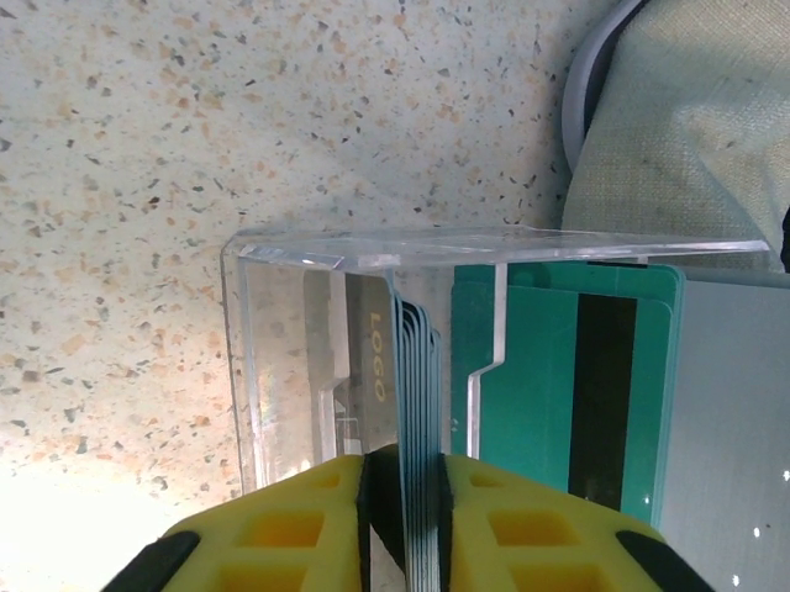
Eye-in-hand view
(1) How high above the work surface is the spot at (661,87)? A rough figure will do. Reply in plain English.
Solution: The spot at (661,87) is 33 mm above the work surface.
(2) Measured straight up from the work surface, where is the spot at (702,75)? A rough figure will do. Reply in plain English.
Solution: Measured up from the work surface, the spot at (702,75) is at 32 mm.
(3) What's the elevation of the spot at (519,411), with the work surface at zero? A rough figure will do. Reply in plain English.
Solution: Relative to the work surface, the height of the spot at (519,411) is 40 mm.
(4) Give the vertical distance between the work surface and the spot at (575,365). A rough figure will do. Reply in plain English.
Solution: Measured up from the work surface, the spot at (575,365) is at 52 mm.
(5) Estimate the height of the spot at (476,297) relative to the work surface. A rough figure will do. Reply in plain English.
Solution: Measured up from the work surface, the spot at (476,297) is at 27 mm.
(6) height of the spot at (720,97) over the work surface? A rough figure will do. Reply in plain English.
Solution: Measured up from the work surface, the spot at (720,97) is at 39 mm.
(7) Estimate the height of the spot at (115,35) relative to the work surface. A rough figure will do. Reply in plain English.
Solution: Measured up from the work surface, the spot at (115,35) is at 0 mm.
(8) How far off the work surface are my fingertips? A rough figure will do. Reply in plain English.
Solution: To bring its tips level with the work surface, the hand must descend 56 mm.
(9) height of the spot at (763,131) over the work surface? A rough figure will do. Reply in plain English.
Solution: Relative to the work surface, the height of the spot at (763,131) is 42 mm.
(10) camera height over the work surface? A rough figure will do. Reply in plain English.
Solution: The lens's height over the work surface is 133 mm.
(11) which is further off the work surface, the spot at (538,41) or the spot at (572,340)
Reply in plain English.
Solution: Of the spot at (538,41) and the spot at (572,340), the spot at (572,340) is higher.
